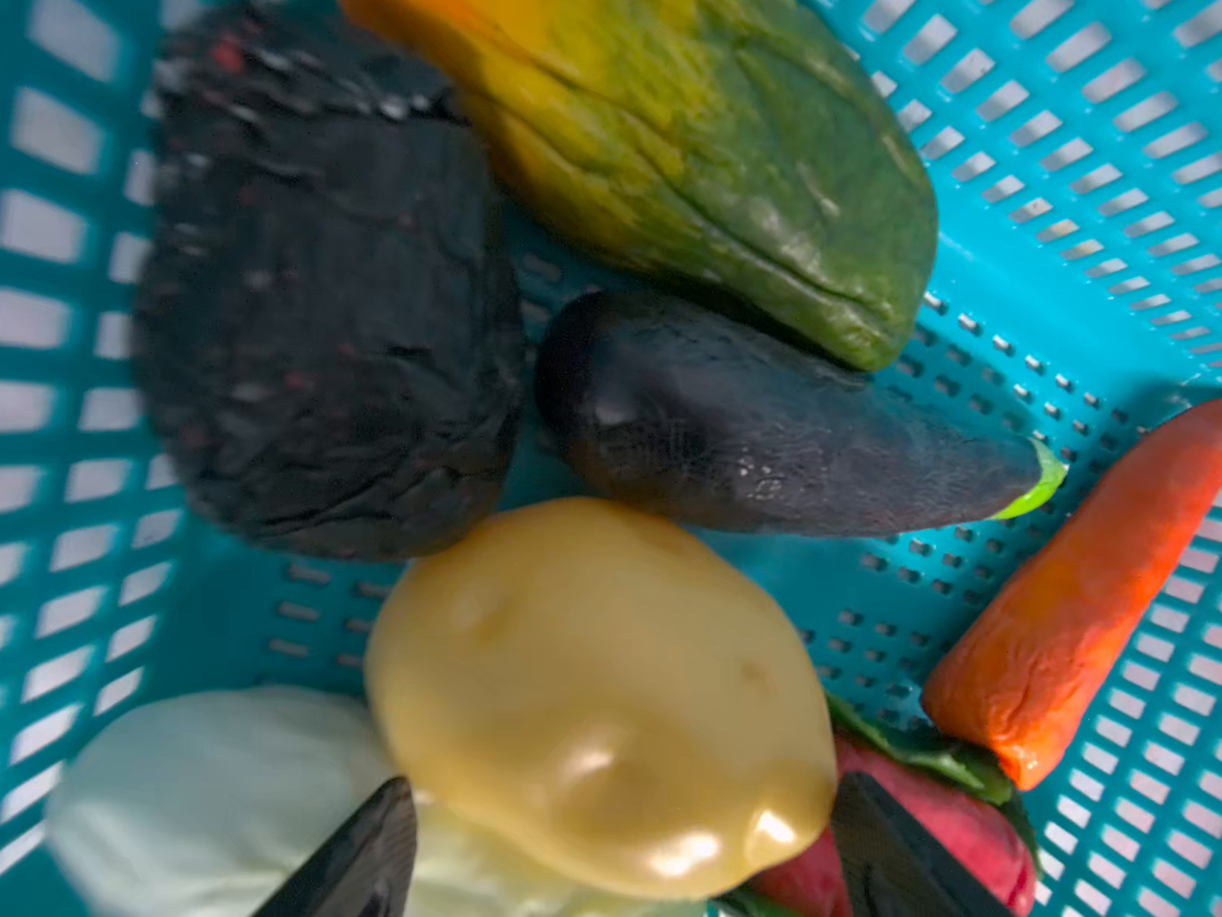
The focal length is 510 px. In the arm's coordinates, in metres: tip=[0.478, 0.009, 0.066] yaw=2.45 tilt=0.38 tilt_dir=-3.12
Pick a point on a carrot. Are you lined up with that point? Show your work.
Carrot: pixel (1012, 689)
Going straight down, the gripper lands at: (619, 799)
Gap right in the picture: about 0.126 m
Gap up in the picture: about -0.013 m (as if seen from straight overhead; perspective puts the point's pixel above the landing spot)
Picture right, in the arm's axes = (cos(yaw), sin(yaw)) = (cos(2.45), sin(2.45)) = (-0.770, 0.638)
Picture up, in the arm's axes = (-sin(yaw), cos(yaw)) = (-0.638, -0.770)
Move = gap right * picture right + gap up * picture up = 0.126 * (-0.770, 0.638) + (-0.013) * (-0.638, -0.770) = (-0.089, 0.090) m
Goal = tip + move = (0.478, 0.009) + (-0.089, 0.090) = (0.389, 0.099) m
Distance to move = sqrt((-0.089)^2 + 0.090^2) = 0.127 m
Lined up (within 0.02 m)? 0.127 >= 0.02, so no
